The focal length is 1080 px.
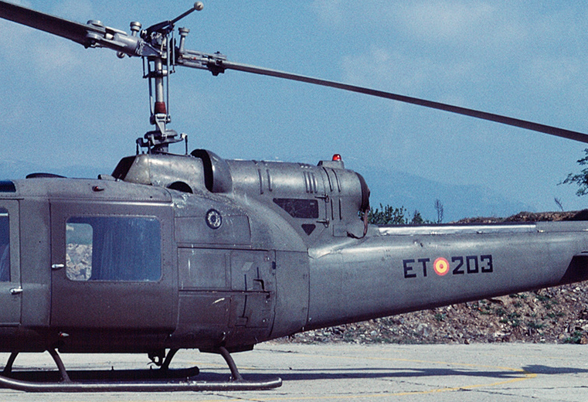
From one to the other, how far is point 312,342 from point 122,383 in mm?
11978

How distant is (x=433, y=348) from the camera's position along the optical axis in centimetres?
2180

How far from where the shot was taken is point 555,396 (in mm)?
12614

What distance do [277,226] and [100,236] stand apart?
7.58 feet

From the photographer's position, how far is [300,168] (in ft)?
46.6

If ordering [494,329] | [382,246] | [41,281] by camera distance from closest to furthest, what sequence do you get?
[41,281] → [382,246] → [494,329]

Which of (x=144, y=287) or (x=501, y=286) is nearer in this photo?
(x=144, y=287)

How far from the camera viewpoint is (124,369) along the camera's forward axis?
16.2m

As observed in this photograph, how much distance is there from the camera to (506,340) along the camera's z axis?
26.1 meters

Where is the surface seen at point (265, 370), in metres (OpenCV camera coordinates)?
(-0.43, 2.57, 16.34)

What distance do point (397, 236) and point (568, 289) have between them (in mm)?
15928

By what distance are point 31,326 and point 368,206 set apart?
473cm

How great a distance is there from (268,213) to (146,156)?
1.67m

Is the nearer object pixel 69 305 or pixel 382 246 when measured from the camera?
pixel 69 305

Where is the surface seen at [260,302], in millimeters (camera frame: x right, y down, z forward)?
(-404, 1236, 13144)

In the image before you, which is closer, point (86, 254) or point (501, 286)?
point (86, 254)

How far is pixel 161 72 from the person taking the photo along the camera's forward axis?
12.6 m

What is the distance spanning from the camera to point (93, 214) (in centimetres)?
1239

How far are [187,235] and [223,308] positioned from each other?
0.98 meters

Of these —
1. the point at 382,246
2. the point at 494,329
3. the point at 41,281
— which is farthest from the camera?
the point at 494,329

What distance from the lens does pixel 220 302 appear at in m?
12.8

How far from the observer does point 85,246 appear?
12.3 metres

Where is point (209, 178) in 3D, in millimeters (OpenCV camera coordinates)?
(-1042, -282, 13393)
